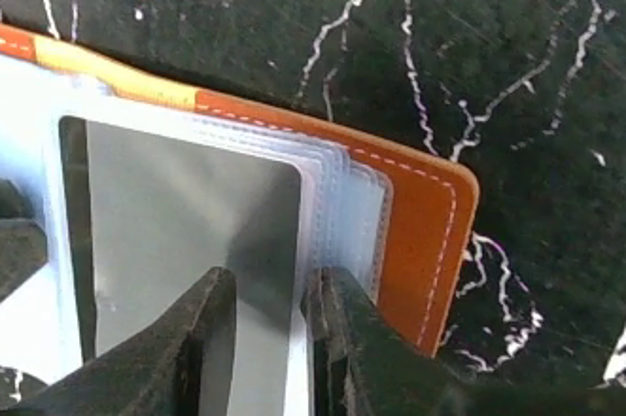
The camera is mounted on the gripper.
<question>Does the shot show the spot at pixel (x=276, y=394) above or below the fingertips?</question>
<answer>Below</answer>
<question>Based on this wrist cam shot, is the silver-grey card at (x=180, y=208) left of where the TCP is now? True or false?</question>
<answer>True</answer>
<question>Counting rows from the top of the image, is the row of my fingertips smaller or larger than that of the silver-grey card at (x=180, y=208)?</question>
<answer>Larger</answer>
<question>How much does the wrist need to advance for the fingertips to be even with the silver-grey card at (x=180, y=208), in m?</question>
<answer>0.019 m</answer>
